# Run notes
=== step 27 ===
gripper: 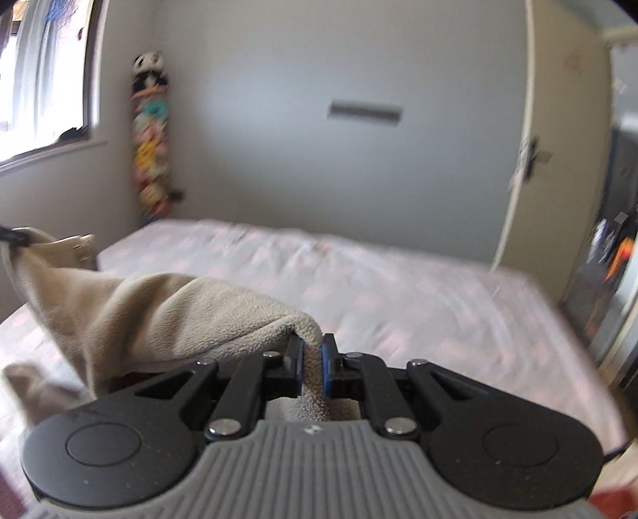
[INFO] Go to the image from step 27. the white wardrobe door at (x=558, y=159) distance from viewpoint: 4ft
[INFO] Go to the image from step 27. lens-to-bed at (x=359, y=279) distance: 3ft
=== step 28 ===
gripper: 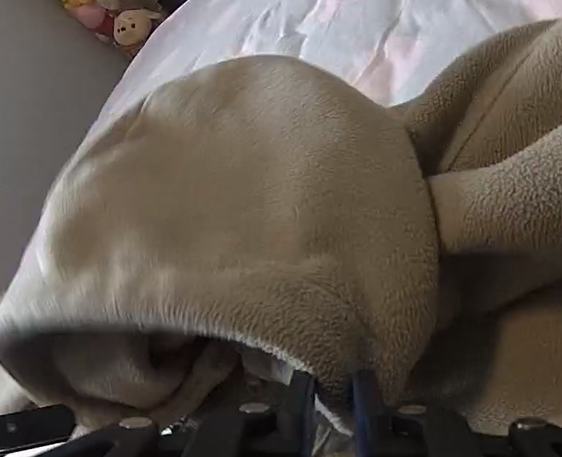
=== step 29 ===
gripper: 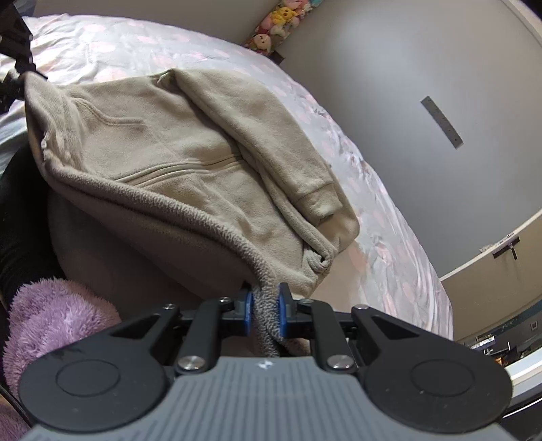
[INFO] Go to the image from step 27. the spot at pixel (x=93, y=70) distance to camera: 4ft
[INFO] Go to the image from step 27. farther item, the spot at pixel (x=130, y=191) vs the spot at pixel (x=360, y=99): The spot at pixel (x=130, y=191)
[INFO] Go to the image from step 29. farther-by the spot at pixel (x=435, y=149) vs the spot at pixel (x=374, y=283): 3ft
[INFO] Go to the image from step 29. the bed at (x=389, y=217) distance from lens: 3ft
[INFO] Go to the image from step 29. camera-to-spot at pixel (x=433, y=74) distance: 4ft
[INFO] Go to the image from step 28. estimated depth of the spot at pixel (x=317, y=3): 2ft
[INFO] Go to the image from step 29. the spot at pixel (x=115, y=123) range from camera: 1ft
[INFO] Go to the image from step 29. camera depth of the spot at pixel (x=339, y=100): 6ft
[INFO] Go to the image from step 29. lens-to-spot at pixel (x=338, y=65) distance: 5ft
